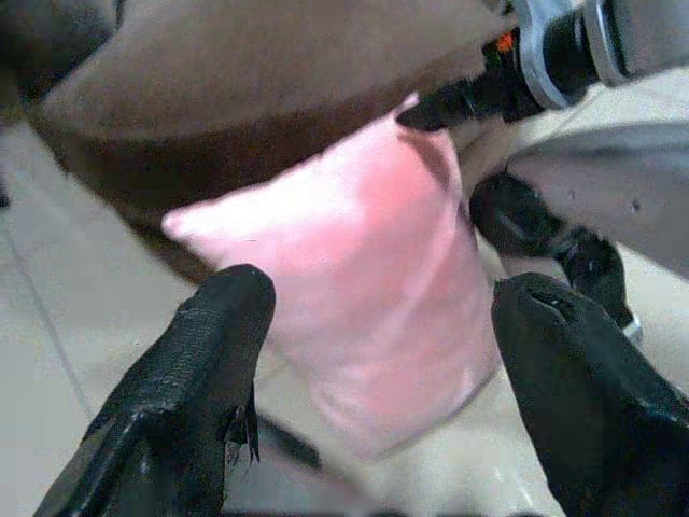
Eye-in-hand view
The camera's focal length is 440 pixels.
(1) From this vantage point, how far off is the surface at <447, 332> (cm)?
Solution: ~46.2 cm
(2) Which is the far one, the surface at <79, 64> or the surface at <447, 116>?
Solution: the surface at <79, 64>
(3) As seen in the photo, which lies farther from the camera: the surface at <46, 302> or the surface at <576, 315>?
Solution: the surface at <46, 302>
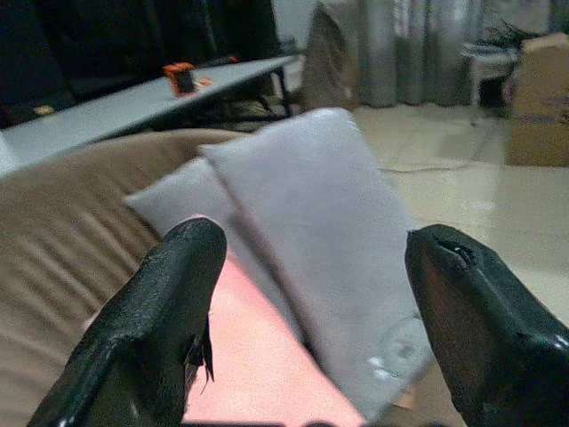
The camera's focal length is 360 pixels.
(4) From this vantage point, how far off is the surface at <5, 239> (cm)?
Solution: ~50.7 cm
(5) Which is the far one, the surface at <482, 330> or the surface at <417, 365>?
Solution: the surface at <417, 365>
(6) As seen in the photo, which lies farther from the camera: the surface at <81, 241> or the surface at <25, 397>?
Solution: the surface at <81, 241>
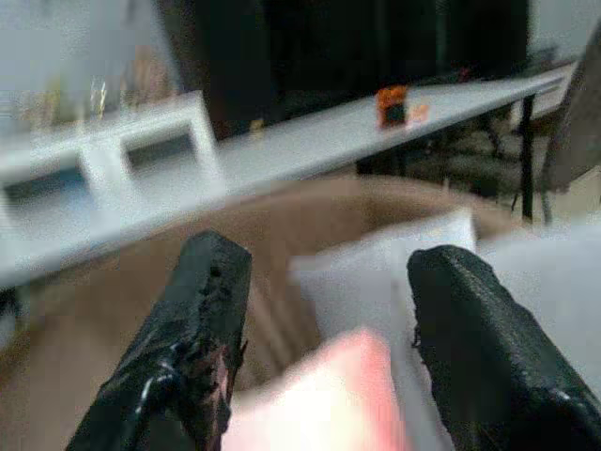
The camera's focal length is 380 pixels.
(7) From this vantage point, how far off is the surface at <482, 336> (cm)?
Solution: ~6.7 cm
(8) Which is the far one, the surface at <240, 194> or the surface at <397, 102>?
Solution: the surface at <397, 102>
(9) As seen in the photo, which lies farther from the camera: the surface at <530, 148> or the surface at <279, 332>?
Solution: the surface at <530, 148>
